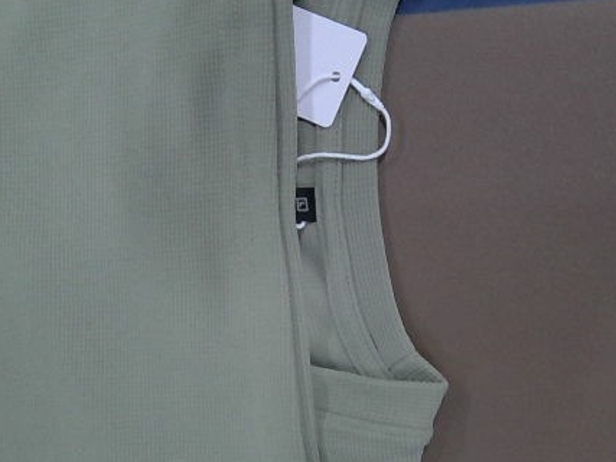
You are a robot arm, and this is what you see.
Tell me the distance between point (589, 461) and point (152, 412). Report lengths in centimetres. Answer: roughly 18 cm
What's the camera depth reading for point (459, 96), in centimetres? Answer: roughly 26 cm
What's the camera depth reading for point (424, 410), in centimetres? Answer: roughly 26 cm
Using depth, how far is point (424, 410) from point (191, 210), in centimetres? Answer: roughly 13 cm
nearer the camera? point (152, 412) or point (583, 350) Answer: point (583, 350)
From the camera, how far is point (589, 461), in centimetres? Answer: roughly 25 cm
